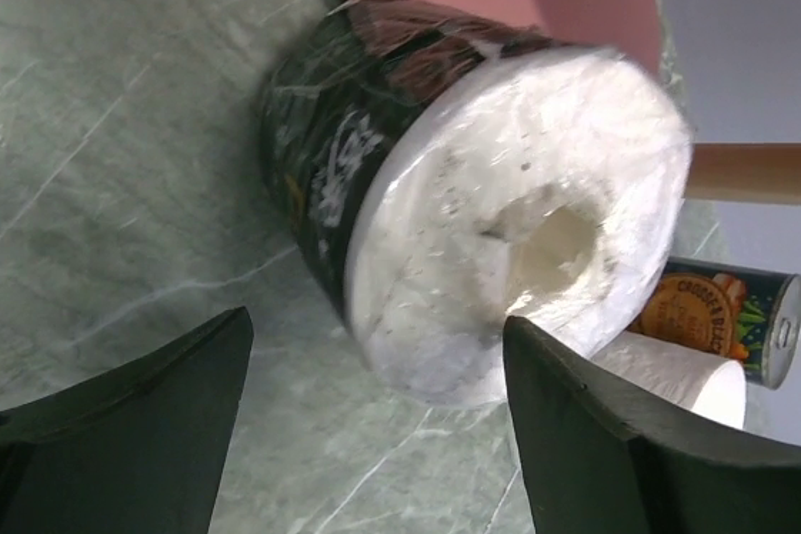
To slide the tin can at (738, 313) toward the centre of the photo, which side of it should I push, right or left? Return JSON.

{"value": "right"}

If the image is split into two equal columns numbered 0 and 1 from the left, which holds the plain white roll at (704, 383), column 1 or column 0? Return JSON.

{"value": "column 1"}

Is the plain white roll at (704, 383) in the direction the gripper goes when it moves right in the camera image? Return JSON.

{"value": "yes"}

